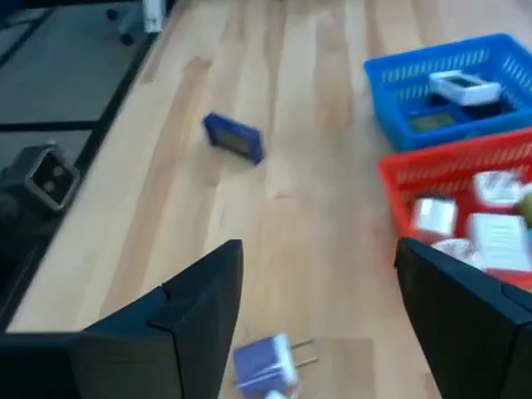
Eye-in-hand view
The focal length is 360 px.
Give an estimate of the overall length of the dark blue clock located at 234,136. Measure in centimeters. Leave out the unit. 6.5
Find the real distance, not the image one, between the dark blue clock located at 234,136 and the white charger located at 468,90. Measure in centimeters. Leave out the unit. 21.7
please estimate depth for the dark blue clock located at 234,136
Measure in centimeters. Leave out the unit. 34.5
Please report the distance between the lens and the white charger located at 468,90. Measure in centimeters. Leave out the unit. 31.9
